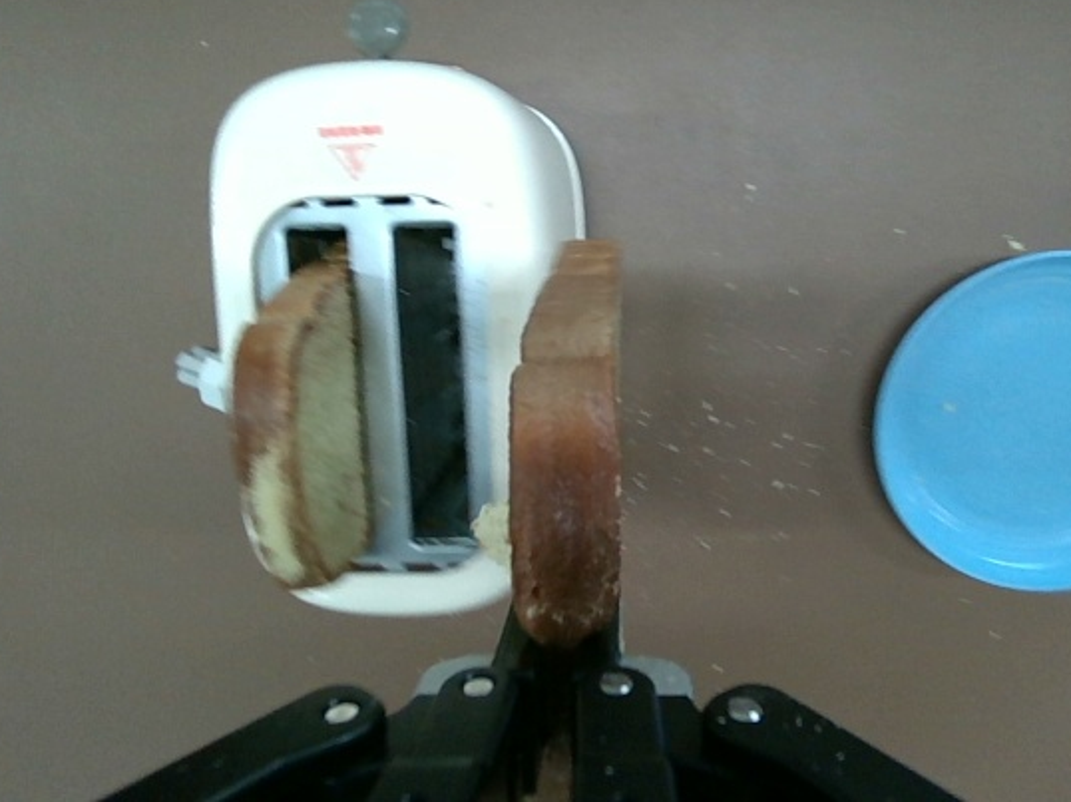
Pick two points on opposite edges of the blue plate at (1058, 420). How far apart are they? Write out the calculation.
Physical size ≈ 19.8 cm
Opposite edges: (1057, 251), (1057, 590)
Size in the image = 590 - 251 = 339 px
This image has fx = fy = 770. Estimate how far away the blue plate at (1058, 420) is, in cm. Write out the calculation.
Distance = focal length × physical size / size in the image = 770 × 19.8 / 339 = 45.0 cm
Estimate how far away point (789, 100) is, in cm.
42.9
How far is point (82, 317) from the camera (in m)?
0.461
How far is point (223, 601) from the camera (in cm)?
49.0
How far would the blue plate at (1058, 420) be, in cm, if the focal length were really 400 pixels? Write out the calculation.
Distance = focal length × physical size / size in the image = 400 × 19.8 / 339 = 23.4 cm
